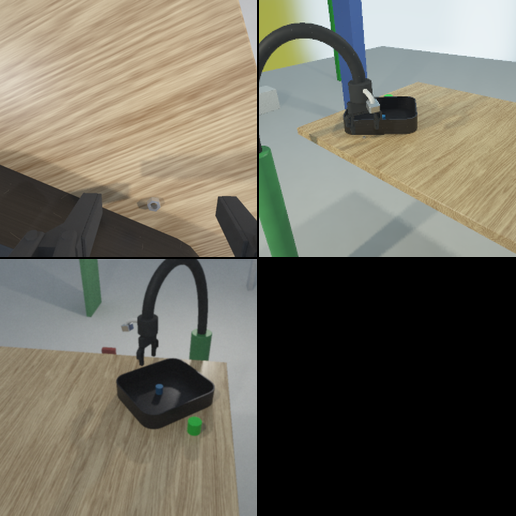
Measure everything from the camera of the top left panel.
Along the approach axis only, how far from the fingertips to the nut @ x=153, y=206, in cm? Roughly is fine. About 4 centimeters along the axis.
